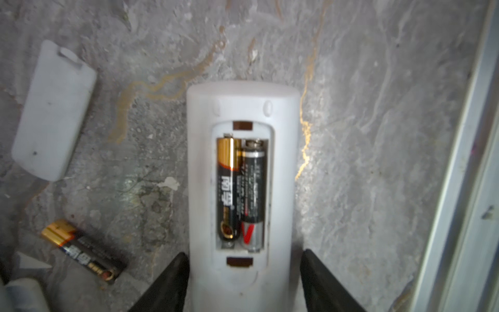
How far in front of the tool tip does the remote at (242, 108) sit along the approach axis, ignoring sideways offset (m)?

About 0.006 m

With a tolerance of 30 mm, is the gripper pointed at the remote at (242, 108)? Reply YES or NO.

NO

